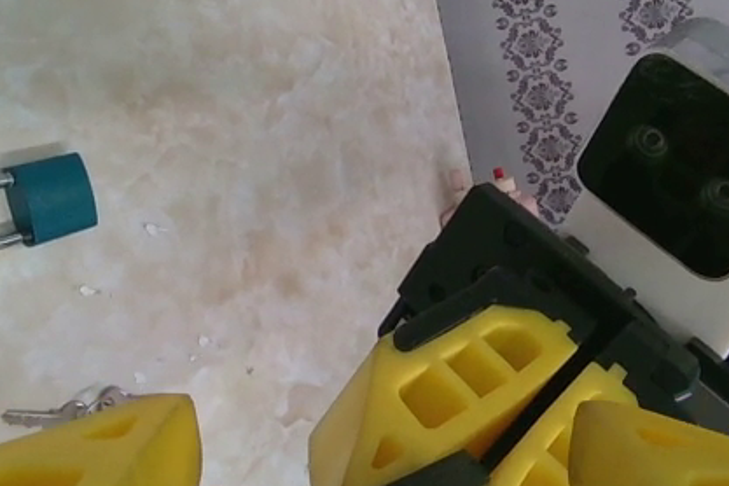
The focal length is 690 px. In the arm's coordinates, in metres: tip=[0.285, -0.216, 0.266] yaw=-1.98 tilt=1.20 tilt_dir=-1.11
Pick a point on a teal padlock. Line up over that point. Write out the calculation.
Teal padlock: pixel (30, 200)
Where the gripper would land: left of the image
Gap right in the image ≈ 0.081 m
Gap up in the image ≈ 0.095 m
Image right, in the arm's axes = (cos(yaw), sin(yaw)) = (cos(-1.98), sin(-1.98)) = (-0.398, -0.917)
Image up, in the arm's axes = (-sin(yaw), cos(yaw)) = (0.917, -0.398)
Move = gap right * image right + gap up * image up = 0.081 * (-0.398, -0.917) + 0.095 * (0.917, -0.398) = (0.055, -0.112) m
Target = tip + move = (0.285, -0.216) + (0.055, -0.112) = (0.340, -0.328) m
Length of the move = sqrt(0.055^2 + (-0.112)^2) = 0.125 m
Lined up before the move (within 0.02 m)? 0.125 >= 0.02, so no
